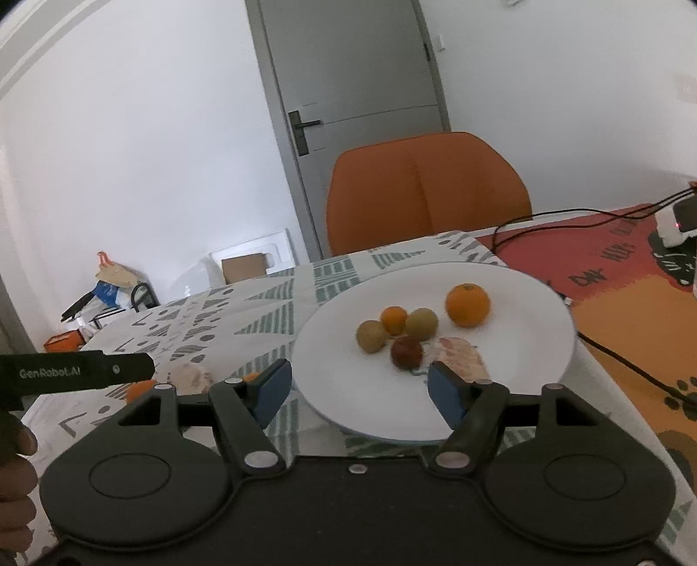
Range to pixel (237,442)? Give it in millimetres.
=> 61 mm
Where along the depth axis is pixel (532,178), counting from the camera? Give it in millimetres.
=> 990 mm
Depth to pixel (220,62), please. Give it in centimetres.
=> 132.9 cm
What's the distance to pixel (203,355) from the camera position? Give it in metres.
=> 0.325 m
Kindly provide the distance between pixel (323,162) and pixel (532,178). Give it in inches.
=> 39.8 in
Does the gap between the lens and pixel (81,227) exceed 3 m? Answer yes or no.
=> no
